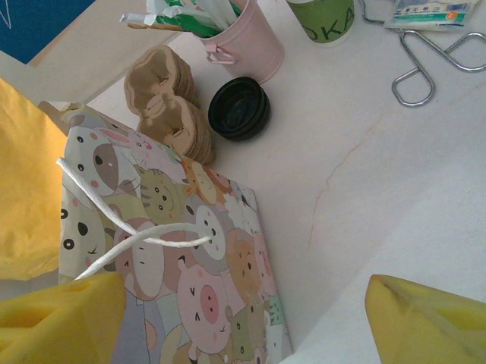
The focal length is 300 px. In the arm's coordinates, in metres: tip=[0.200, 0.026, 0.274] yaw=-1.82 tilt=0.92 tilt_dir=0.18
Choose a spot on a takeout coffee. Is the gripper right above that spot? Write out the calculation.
Takeout coffee: pixel (323, 18)
Spot straight below the gripper: (364, 288)
Gap right in the image ≈ 0.002 m
Gap up in the image ≈ 0.314 m
Image right, in the arm's axes = (cos(yaw), sin(yaw)) = (cos(-1.82), sin(-1.82)) = (-0.247, -0.969)
Image up, in the arm's axes = (-sin(yaw), cos(yaw)) = (0.969, -0.247)
Move = gap right × image right + gap up × image up = 0.002 × (-0.247, -0.969) + 0.314 × (0.969, -0.247) = (0.304, -0.079) m
Target = tip + move = (0.200, 0.026) + (0.304, -0.079) = (0.504, -0.053) m
Length of the move = √(0.304² + (-0.079)²) = 0.314 m
Lined up (within 0.02 m)? 0.314 ≥ 0.02, so no
